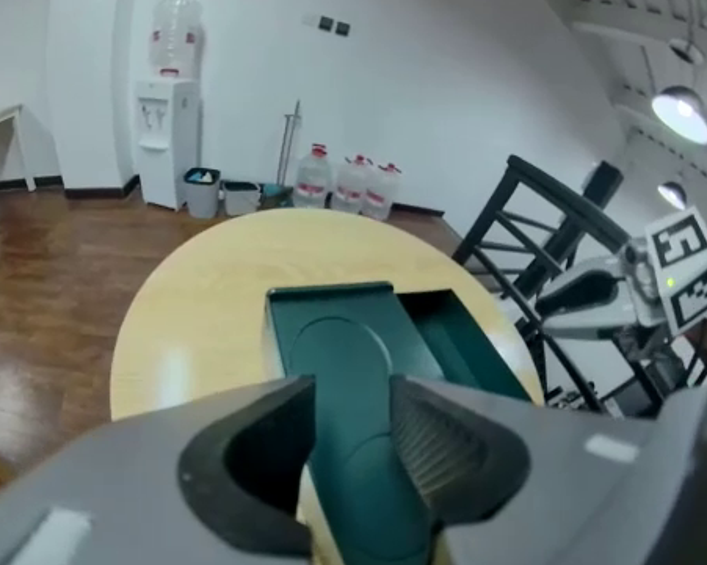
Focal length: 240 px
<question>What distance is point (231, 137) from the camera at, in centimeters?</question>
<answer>132.9</answer>
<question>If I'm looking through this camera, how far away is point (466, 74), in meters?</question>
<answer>1.377</answer>
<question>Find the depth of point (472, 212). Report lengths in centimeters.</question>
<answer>245.7</answer>
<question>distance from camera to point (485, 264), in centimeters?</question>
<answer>85.1</answer>
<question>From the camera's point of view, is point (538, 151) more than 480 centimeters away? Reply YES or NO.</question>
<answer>NO</answer>
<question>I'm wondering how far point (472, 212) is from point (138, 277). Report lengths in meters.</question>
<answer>2.950</answer>
